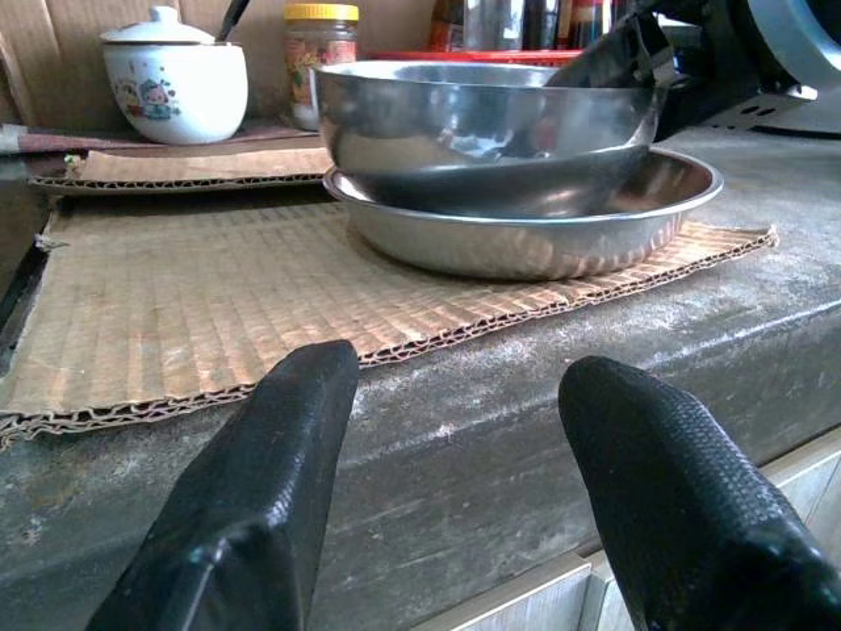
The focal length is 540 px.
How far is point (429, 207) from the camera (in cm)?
20.1
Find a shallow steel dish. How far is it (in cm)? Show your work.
Location: (576, 243)
Edges: (359, 229), (691, 209)
Size in the image = √((691 - 359)² + (229 - 209)²) = 333 px
Physical size ≈ 11.8 cm
Distance from the camera = focal length × physical size / size in the image = 540 × 11.8 / 333 = 19.1 cm
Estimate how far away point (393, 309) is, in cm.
17.4
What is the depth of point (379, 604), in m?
0.153
